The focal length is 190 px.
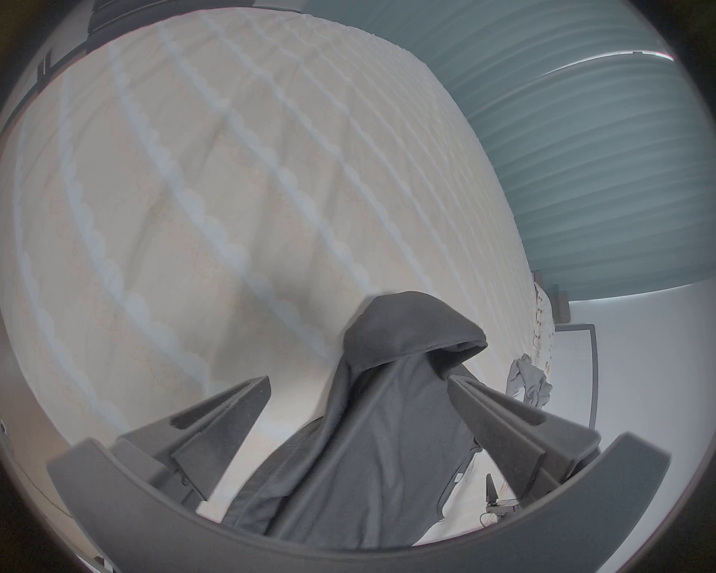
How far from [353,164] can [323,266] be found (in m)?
0.130

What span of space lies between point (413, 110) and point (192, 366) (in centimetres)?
55.6

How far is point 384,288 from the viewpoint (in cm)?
20.5

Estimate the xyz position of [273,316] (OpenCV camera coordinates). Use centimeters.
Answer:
(-6.3, 2.3, 13.8)

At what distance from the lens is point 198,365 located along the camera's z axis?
10.3cm

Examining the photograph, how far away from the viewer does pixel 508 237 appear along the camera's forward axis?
66.4 centimetres

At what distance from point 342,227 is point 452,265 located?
0.690 ft

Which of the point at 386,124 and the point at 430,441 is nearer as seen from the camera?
the point at 430,441

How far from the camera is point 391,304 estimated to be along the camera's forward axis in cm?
16.8

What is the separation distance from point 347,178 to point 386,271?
0.110 meters

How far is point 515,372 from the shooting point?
485mm

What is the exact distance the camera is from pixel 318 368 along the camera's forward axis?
0.153m

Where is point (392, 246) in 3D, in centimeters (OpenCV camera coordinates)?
(4.1, -4.6, 22.0)

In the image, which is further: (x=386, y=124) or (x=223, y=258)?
(x=386, y=124)

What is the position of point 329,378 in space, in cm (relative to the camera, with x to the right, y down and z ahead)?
(-2.4, 8.0, 15.7)

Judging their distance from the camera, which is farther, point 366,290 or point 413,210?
point 413,210

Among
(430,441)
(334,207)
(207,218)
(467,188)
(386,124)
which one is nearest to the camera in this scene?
(207,218)

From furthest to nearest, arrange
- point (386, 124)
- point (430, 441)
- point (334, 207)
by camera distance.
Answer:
point (386, 124)
point (430, 441)
point (334, 207)

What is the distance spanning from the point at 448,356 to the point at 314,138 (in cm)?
28.0

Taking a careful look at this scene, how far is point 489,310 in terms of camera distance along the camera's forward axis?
39.5 cm

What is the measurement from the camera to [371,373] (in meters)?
0.162

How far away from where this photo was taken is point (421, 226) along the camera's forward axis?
26.3 centimetres

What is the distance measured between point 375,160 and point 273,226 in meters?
0.167
